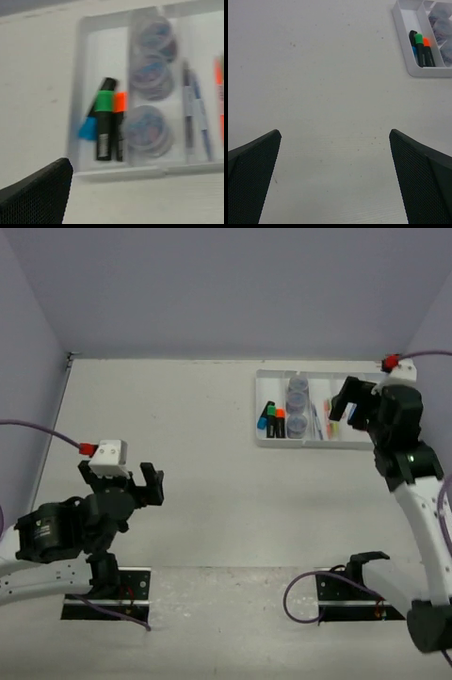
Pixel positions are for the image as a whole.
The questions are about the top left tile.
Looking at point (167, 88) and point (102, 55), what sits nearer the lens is point (167, 88).
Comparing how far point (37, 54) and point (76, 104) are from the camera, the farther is point (37, 54).
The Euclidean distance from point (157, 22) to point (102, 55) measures 12 centimeters.
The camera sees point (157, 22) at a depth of 47 centimeters.
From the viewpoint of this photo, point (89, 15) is 54 centimeters away.
